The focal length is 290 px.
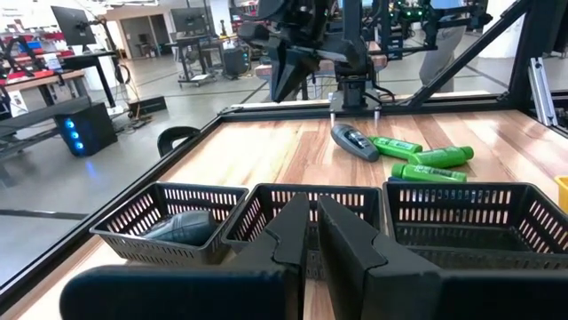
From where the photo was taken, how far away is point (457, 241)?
0.325 meters

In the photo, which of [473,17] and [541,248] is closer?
[541,248]

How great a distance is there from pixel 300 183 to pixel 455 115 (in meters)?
0.457

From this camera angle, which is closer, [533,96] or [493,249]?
[493,249]

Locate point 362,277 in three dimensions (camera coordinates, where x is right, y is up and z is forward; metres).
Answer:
(0.016, -0.024, 0.061)

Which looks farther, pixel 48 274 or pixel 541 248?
pixel 48 274

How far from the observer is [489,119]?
638 mm

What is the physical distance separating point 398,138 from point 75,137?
3.464m

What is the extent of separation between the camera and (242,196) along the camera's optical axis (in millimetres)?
360

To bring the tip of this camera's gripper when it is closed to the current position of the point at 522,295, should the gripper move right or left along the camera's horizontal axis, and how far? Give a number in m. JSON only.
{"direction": "right", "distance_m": 0.019}

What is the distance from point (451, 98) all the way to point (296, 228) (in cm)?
81.0

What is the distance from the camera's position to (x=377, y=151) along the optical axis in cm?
51.6

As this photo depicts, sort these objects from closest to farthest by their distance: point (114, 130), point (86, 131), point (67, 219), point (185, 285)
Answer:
point (185, 285) → point (67, 219) → point (86, 131) → point (114, 130)

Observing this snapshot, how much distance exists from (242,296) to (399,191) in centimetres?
34.3

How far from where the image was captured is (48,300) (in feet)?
1.035

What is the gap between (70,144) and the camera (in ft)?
10.082

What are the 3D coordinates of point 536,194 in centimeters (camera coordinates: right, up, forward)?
(26.3, -3.3, 29.8)

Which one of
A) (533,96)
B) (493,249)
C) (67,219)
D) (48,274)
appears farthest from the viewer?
(67,219)

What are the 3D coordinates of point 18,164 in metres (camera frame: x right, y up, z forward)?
(-2.963, -0.013, 3.149)

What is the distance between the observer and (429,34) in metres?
1.689

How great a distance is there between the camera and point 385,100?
2.508ft

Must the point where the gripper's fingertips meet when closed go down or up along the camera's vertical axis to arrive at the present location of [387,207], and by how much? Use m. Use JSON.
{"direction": "down", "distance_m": 0.030}

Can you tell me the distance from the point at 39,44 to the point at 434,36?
3268mm

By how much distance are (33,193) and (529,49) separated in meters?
3.347

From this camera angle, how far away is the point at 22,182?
269.6 centimetres

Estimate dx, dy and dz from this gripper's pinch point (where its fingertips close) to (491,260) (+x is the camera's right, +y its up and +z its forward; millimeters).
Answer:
(167, -64, 135)

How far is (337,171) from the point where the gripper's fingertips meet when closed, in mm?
407
